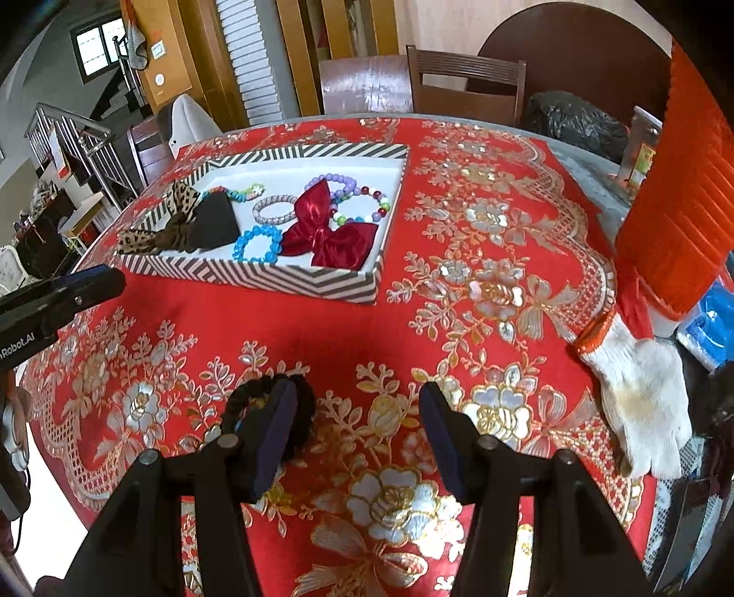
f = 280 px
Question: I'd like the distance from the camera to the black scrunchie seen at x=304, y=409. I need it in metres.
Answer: 0.163m

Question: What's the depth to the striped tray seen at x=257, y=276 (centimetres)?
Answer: 21.4cm

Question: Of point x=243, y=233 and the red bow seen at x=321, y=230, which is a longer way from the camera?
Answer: point x=243, y=233

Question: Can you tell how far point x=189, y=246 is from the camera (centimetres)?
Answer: 27.7cm

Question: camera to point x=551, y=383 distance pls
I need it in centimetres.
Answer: 15.7cm

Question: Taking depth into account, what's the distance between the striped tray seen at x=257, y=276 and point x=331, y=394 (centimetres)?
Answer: 11.0cm

